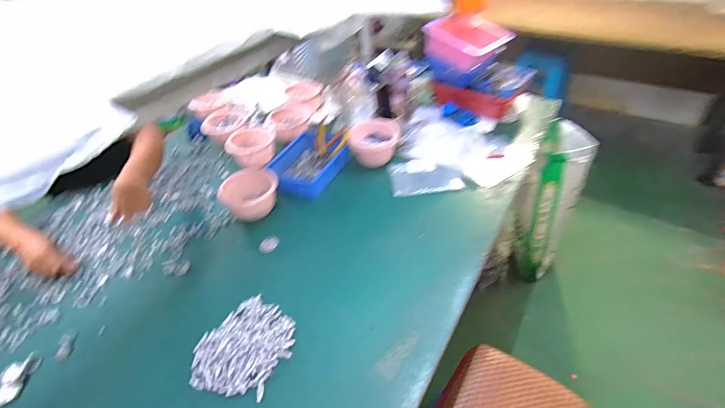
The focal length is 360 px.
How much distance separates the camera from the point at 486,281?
1.642 meters

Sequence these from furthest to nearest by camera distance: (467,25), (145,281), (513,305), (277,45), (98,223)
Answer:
(513,305) → (467,25) → (98,223) → (145,281) → (277,45)

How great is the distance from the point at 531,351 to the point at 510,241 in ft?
1.566

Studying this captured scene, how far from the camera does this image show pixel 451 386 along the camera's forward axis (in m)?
0.864

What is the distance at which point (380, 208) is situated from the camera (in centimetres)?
102.3

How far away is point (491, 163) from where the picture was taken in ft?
3.798

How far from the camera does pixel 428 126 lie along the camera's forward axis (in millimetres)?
1268

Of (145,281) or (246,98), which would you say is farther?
(246,98)

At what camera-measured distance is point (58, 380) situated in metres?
0.685

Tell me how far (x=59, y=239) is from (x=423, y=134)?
1.126 m

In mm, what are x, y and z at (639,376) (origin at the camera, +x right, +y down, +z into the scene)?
(1110, 690, 1436)

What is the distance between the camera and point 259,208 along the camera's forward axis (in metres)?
0.992

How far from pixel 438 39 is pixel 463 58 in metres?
0.111

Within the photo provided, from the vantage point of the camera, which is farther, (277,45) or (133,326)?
(133,326)

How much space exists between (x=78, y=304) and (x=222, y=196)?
1.275 ft

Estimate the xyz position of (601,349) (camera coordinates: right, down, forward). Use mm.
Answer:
(990, 603, 1486)

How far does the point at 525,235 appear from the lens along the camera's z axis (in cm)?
161.6

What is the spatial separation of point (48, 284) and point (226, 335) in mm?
506

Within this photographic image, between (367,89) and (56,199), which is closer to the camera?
(56,199)

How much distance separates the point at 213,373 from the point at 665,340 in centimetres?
186.3

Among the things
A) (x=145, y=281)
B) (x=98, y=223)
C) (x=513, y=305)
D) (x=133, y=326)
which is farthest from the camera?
(x=513, y=305)

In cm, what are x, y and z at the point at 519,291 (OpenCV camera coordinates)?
(72.5, 40.6, 166.1)

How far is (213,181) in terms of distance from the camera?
3.712 feet
